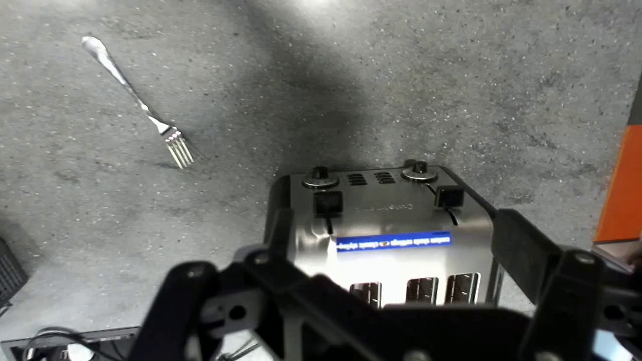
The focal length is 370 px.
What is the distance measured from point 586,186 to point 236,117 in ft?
1.884

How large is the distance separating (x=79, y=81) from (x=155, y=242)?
250 millimetres

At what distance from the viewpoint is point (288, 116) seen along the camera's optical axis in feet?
1.683

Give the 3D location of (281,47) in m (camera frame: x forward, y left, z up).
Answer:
(0.478, 0.056, 0.174)

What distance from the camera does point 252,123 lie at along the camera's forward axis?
0.512 metres

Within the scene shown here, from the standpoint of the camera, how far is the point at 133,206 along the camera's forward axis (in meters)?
0.544

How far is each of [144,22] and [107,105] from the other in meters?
0.120

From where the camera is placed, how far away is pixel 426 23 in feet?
1.592

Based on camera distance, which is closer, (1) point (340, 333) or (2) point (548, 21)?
(1) point (340, 333)

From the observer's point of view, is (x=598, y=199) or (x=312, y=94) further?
(x=598, y=199)

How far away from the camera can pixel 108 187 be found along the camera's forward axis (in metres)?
0.529

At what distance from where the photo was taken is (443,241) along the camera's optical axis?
400 mm

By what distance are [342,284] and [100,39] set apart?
0.416 m

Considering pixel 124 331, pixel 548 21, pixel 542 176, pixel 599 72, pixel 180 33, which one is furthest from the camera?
pixel 124 331

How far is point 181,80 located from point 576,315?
0.495 meters

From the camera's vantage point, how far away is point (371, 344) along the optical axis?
73 mm

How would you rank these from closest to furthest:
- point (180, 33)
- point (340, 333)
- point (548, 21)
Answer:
point (340, 333) → point (180, 33) → point (548, 21)

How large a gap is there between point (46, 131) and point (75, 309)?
303mm

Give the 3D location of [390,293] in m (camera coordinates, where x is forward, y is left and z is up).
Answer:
(0.415, -0.075, -0.126)

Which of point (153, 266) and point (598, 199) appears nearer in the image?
point (153, 266)

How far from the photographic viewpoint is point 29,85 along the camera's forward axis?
46.7cm

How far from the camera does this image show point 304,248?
0.387 meters

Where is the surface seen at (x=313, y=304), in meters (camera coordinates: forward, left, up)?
(0.087, 0.002, -0.029)
